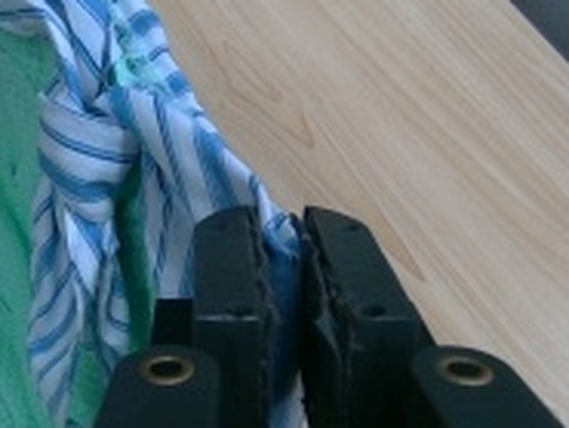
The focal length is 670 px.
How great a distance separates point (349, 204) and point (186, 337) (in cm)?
20.8

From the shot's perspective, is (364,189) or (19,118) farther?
(364,189)

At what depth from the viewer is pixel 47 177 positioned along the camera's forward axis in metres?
0.100

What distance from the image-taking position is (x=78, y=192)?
0.322ft

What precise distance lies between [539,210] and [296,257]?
0.845 ft

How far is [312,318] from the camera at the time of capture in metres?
0.087

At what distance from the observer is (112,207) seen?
104 mm

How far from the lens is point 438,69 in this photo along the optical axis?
34.5 cm

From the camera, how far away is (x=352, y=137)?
11.82 inches

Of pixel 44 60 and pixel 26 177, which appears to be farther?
pixel 26 177

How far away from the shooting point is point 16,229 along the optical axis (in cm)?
20.1

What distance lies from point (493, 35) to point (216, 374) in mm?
351

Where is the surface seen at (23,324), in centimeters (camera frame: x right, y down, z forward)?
(-8.0, 3.4, 19.8)

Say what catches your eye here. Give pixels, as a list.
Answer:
- tie [115, 143]

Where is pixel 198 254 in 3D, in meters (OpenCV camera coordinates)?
(-0.011, 0.005, 0.085)

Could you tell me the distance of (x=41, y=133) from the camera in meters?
0.097

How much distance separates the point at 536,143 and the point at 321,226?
283 millimetres
